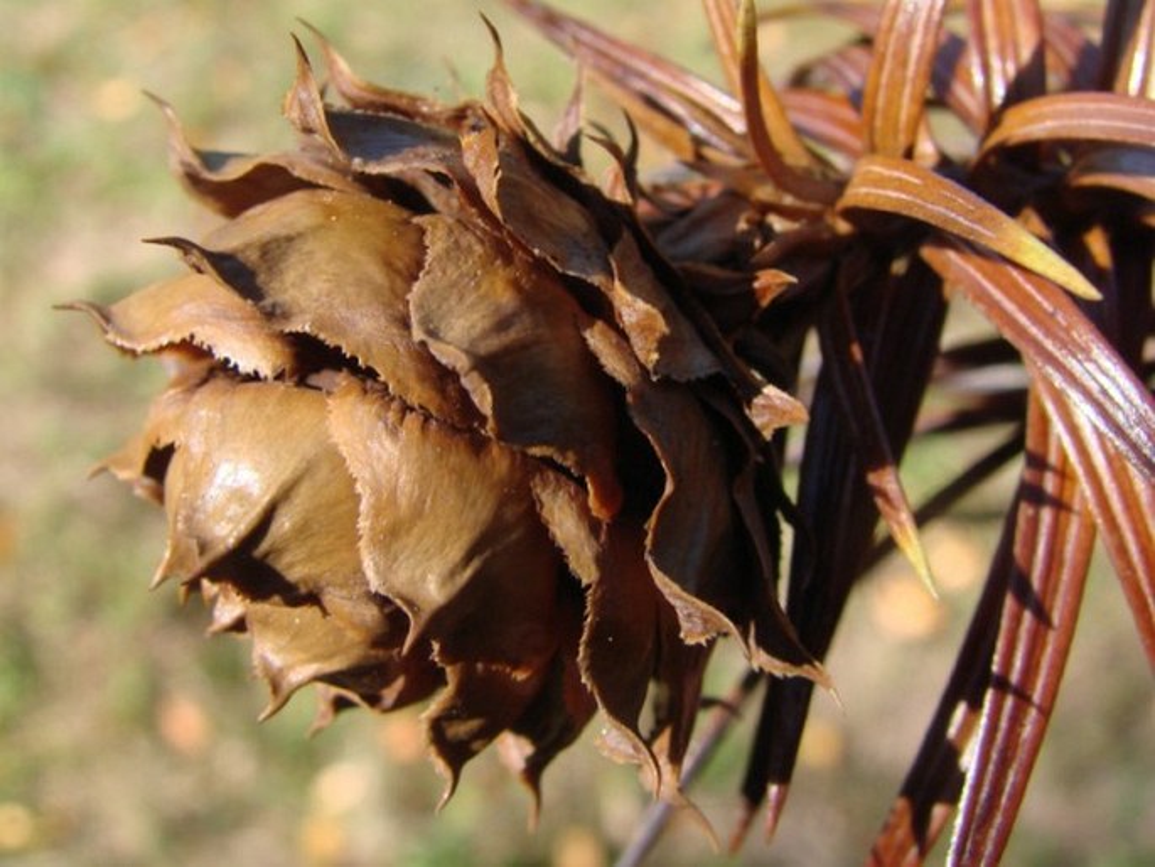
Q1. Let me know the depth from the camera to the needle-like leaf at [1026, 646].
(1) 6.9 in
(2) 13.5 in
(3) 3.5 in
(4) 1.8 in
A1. 3

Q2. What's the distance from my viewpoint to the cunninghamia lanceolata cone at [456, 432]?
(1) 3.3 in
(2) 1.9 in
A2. 1

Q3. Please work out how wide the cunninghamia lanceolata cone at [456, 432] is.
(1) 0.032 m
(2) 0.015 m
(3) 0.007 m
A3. 1

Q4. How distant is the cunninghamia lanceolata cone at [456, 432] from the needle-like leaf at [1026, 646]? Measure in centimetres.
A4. 2.6 cm

